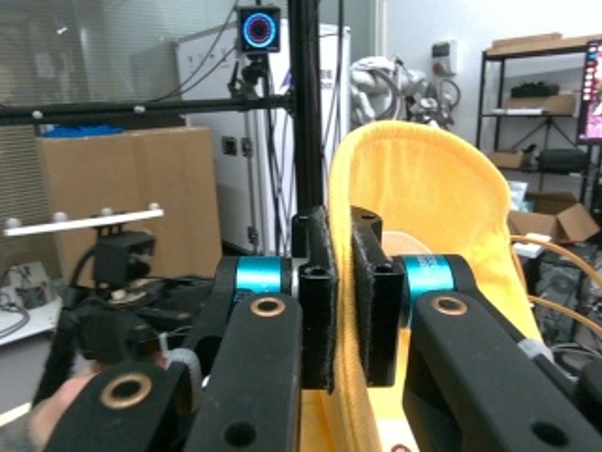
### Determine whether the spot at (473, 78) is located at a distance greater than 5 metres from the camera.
nope

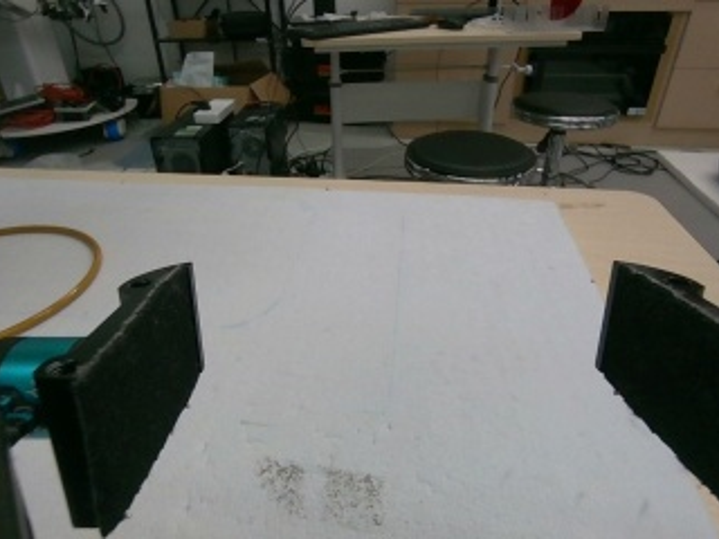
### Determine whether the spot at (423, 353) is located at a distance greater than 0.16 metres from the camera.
yep

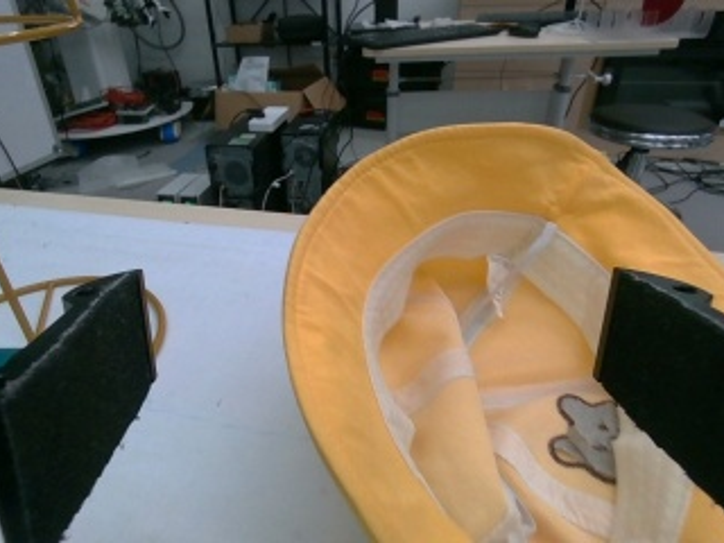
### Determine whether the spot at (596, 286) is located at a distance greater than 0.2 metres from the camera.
yep

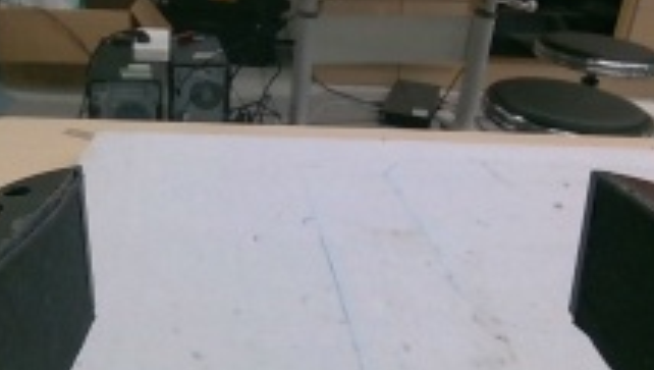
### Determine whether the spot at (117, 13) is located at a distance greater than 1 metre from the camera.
yep

